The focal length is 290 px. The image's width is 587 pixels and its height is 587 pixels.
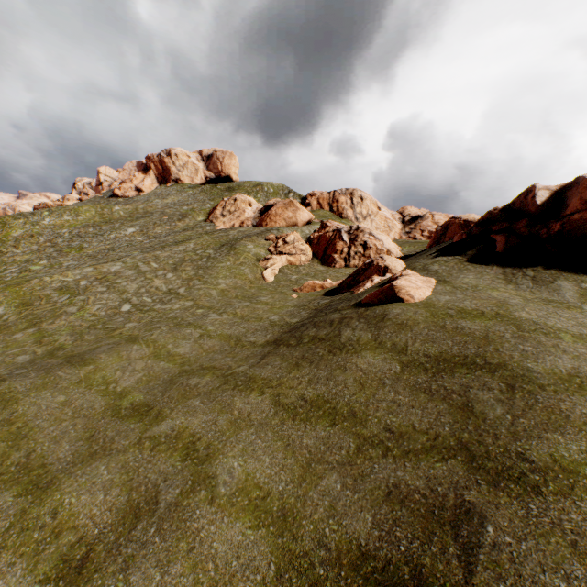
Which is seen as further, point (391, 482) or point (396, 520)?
point (391, 482)

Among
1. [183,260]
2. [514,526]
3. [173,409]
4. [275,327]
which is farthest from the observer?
[183,260]

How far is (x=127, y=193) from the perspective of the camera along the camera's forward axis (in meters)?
79.2

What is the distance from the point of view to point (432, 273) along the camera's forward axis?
56.3ft

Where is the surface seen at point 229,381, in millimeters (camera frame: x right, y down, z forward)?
(-2603, 3577, 11984)

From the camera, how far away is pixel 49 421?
1074 centimetres

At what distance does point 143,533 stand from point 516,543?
298 inches

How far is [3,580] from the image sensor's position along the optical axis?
6273 mm

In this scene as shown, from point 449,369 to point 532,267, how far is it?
32.9 ft

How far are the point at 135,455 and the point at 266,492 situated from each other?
4398mm

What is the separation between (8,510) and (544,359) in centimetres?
1577

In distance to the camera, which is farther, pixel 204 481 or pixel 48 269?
pixel 48 269

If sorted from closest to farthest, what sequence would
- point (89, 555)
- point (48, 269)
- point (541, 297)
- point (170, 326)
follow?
point (89, 555)
point (541, 297)
point (170, 326)
point (48, 269)

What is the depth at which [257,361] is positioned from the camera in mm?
13117

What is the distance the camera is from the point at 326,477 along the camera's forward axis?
7.50 meters

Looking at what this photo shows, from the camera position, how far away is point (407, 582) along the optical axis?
5.04 m

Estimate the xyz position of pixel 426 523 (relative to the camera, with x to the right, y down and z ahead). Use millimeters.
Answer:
(2670, 4596, 5871)

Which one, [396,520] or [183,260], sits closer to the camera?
[396,520]

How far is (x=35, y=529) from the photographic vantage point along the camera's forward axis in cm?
714

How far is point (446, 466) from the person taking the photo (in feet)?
22.6

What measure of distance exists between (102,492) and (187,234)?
146ft

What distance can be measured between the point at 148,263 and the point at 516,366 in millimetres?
33828

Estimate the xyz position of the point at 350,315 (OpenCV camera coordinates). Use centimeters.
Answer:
(284, 107, 1452)
